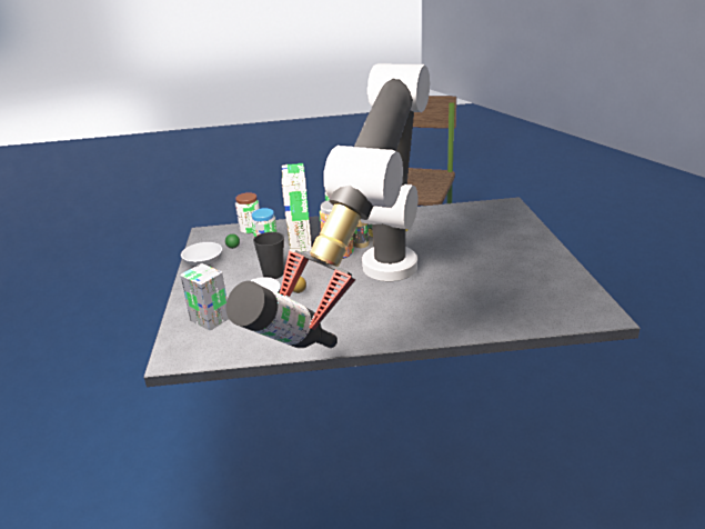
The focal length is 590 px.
### When you look at this photo, can you tell me which of the two, the box at [296, 208] or point [98, 411], is positioned farther away from the camera that took it?
point [98, 411]

### the depth at the jar at [245, 210]? Use m. Just the number.
1.71

### Estimate the extra distance from the camera to point [352, 421] compared with the bowl at [201, 253]. Use m. Just the number.
0.56

### Tell me if point [261, 216] is farther away than point [93, 451]. True or false?
false

### Which is the more distant of point [291, 187] and point [389, 120]?
point [291, 187]

